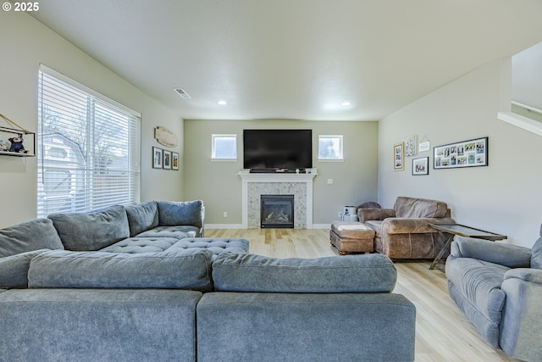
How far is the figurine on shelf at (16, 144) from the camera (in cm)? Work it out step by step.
Edges: (19, 134), (19, 152)
Actual size ≈ 14.9 cm
Apparent size = 152 - 134 = 18 px
Focal length ≈ 240 px
Distance = focal length × actual size / apparent size = 240 × 14.9 / 18 = 198.7 cm
